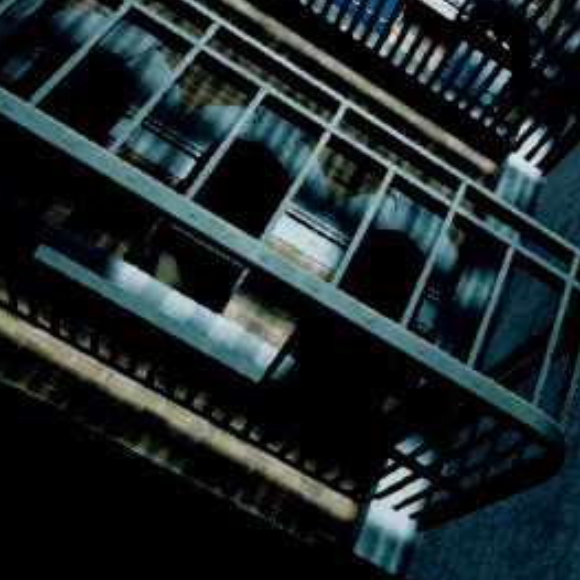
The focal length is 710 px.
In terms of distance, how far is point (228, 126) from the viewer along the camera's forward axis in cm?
429

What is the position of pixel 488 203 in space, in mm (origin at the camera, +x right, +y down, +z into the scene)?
(755, -311, 2697)

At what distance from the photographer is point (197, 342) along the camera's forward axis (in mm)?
2796

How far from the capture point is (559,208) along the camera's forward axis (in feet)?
30.0

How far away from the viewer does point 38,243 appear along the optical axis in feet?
9.09

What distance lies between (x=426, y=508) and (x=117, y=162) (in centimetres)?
199

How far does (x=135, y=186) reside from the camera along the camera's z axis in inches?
86.9

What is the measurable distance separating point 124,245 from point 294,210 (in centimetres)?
98

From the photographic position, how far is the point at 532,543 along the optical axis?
5.08 meters

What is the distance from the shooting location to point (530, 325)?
7732 millimetres

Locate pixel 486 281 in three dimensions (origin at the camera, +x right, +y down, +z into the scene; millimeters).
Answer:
(1166, -35, 4152)

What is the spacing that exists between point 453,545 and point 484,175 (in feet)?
11.6

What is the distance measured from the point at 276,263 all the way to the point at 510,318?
6826 mm

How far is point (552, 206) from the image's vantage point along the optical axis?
9463 millimetres

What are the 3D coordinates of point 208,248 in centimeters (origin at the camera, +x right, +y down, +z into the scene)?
(-45, -21, 405)

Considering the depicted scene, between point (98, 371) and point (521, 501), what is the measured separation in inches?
153

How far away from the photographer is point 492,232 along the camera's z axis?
259cm

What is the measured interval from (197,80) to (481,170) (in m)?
1.92
